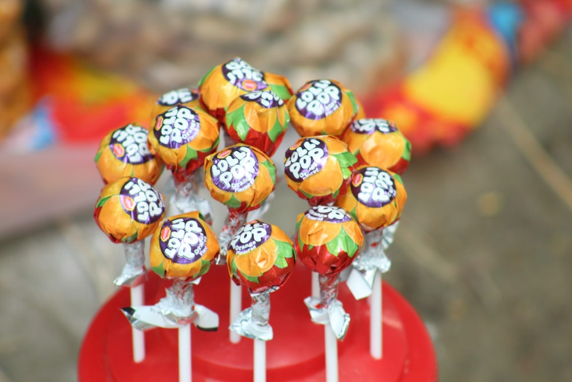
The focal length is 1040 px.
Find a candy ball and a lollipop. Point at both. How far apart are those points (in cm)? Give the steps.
Candy ball: at (183, 138), depth ≈ 40.9 cm
Lollipop: at (373, 219), depth ≈ 41.1 cm
Difference in the image plane ≈ 8.1 cm
Depth difference = 41.1 - 40.9 = 0.2 cm
Distance = √(difference in the image plane² + depth difference²) = √(8.1² + 0.2²) = 8.1 cm
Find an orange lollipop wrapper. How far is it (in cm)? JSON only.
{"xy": [260, 256], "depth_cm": 38.8}
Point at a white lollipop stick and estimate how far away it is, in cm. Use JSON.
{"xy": [376, 319], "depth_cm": 43.8}
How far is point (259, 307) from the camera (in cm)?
40.4
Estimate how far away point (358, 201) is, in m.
0.412
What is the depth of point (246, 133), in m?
0.415
